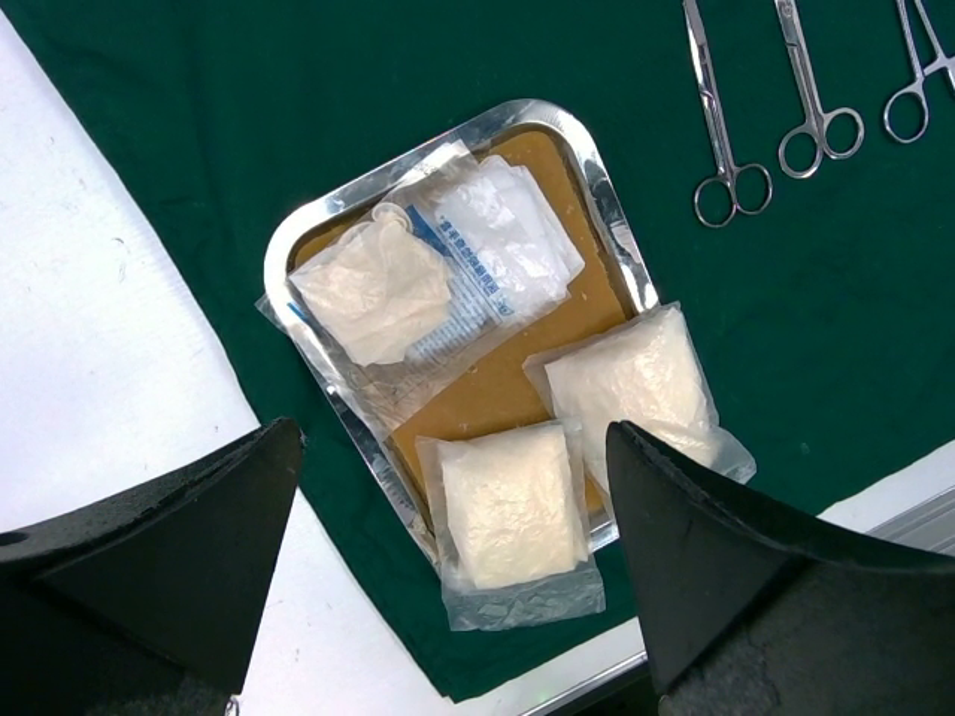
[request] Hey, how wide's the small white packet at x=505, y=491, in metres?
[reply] The real width of the small white packet at x=505, y=491 is roughly 0.091 metres.
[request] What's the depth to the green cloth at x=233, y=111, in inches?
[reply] From where the picture was taken, the green cloth at x=233, y=111 is about 11.4 inches away.
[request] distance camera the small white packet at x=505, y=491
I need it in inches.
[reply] Relative to the camera, the small white packet at x=505, y=491 sits at a depth of 13.2 inches.
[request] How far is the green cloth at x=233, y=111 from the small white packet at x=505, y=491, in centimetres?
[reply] The green cloth at x=233, y=111 and the small white packet at x=505, y=491 are 24.6 centimetres apart.
